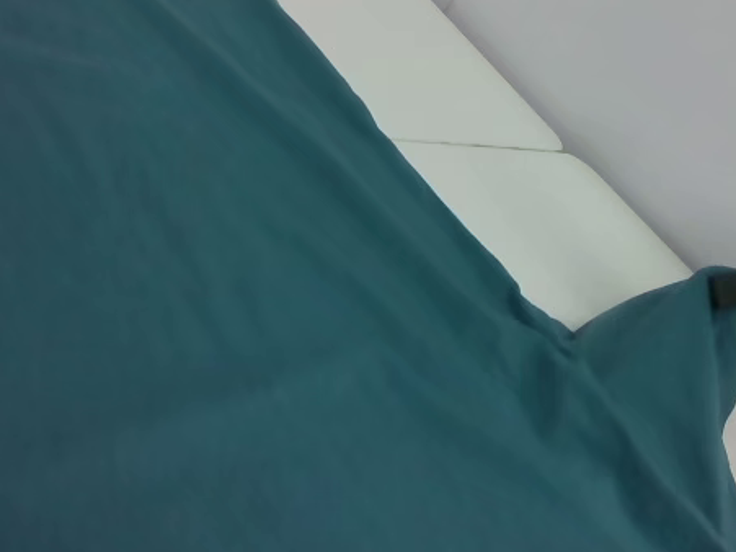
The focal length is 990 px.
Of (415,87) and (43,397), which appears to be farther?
(415,87)

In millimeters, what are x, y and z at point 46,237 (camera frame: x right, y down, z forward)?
(-121, -15, 381)

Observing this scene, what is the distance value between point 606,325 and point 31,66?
1.122 ft

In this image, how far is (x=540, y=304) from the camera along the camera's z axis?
605 mm

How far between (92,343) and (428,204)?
27.8 centimetres

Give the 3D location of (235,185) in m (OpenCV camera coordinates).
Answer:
(-0.065, -0.045, 0.489)

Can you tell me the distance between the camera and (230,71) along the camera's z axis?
0.568 meters

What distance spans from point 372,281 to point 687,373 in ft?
0.626

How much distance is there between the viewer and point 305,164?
0.547 metres

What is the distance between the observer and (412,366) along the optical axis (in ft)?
1.525

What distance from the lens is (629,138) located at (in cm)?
86.8

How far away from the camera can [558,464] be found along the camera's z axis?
1.540ft

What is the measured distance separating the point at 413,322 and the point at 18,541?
0.246 m

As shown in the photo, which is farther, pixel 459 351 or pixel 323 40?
pixel 323 40

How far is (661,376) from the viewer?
54.8 cm

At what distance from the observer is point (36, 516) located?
0.960 ft

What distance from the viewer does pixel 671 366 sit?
553mm

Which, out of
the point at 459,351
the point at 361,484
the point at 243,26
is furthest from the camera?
the point at 243,26

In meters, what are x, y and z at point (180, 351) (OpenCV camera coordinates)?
(-0.070, 0.029, 0.378)

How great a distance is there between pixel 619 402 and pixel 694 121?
1.257ft

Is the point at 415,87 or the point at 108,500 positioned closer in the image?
the point at 108,500

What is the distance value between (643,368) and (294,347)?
22.5cm

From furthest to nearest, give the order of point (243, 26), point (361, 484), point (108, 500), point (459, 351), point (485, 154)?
point (485, 154) > point (243, 26) > point (459, 351) > point (361, 484) > point (108, 500)
